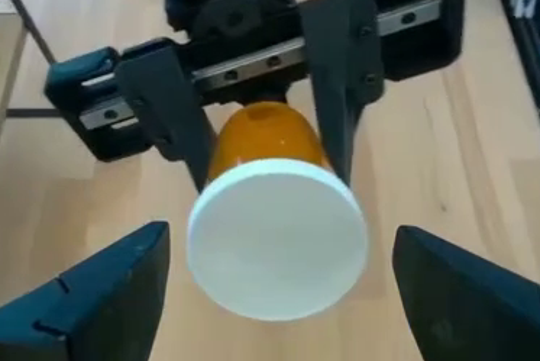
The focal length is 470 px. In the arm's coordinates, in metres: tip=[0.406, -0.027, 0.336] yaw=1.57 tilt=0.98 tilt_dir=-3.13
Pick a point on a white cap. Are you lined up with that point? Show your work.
White cap: pixel (277, 241)
Spot straight below the gripper: (282, 261)
Error right in the picture ≈ -0.001 m
Error up in the picture ≈ 0.004 m
Picture right, in the arm's axes = (cos(yaw), sin(yaw)) = (cos(1.57), sin(1.57)) = (0.001, 1.000)
Picture up, in the arm's axes = (-sin(yaw), cos(yaw)) = (-1.000, 0.001)
Move = error right · picture right + error up · picture up = -0.001 · (0.001, 1.000) + 0.004 · (-1.000, 0.001) = (-0.004, -0.001) m
New position = tip + move = (0.406, -0.027) + (-0.004, -0.001) = (0.402, -0.028) m
Distance to move = √((-0.004)² + (-0.001)²) = 0.004 m
Lined up (within 0.02 m)? 0.004 < 0.02, so yes
